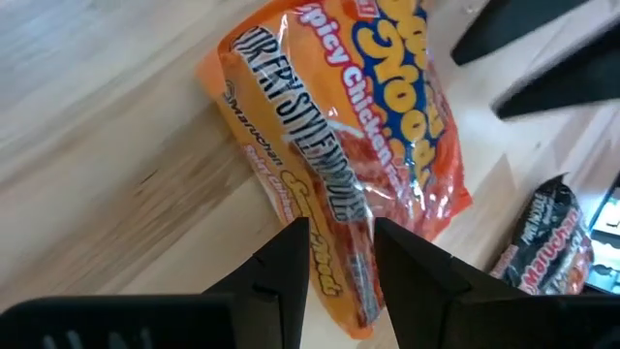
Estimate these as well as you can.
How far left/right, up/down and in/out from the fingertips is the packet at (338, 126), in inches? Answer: left by 0.1 in, then up by 1.4 in, then forward by 0.2 in
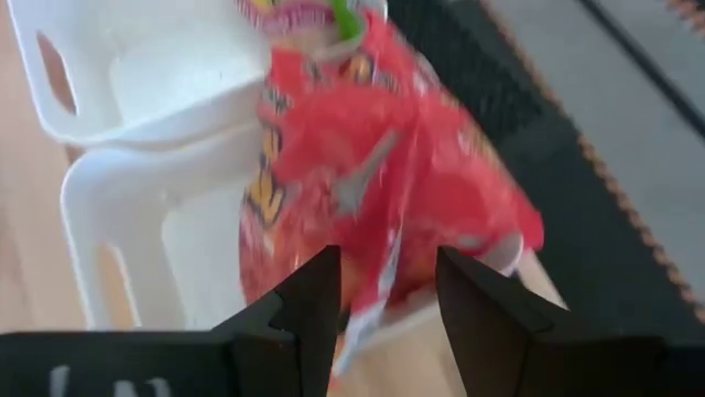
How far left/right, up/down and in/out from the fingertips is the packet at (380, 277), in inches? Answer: left by 0.1 in, then down by 0.8 in, then forward by 0.9 in
